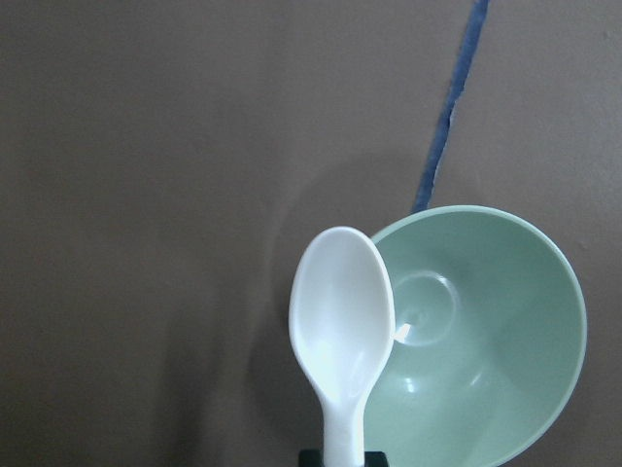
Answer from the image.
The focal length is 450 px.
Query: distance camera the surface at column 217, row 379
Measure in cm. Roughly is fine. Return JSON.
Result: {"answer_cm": 27}
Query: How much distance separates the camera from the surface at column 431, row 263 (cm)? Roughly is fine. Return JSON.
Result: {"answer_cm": 26}
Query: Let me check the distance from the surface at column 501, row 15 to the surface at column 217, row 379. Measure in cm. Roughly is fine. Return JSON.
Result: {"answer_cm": 27}
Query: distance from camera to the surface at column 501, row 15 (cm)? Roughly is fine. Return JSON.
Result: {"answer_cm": 26}
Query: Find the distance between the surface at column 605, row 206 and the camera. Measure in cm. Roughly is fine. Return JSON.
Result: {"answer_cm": 28}
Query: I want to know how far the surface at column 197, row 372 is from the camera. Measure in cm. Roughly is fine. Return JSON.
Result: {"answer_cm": 26}
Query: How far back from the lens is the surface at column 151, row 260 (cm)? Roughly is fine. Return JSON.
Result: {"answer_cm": 25}
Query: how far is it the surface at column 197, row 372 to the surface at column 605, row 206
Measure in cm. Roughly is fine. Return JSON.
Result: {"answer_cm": 27}
